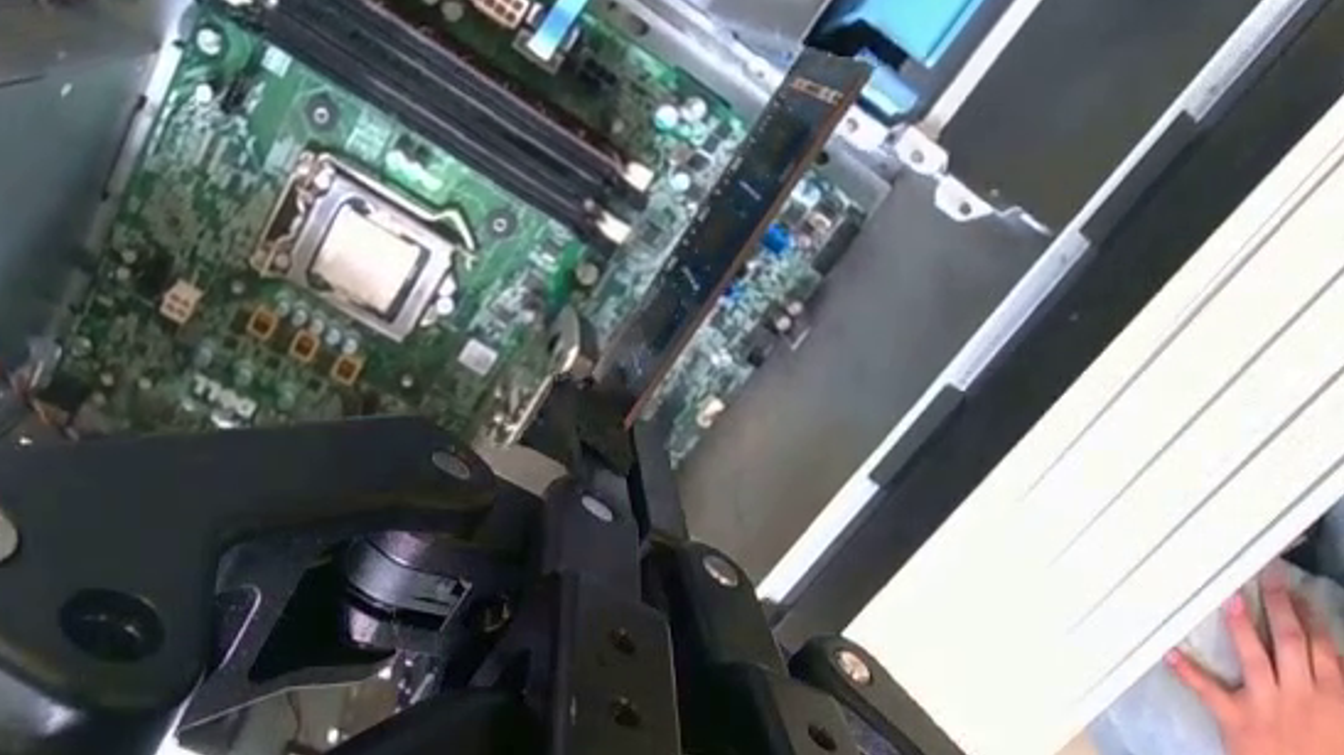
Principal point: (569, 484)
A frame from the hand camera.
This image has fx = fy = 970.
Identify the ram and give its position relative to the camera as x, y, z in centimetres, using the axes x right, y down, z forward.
(2.6, -4.2, 15.4)
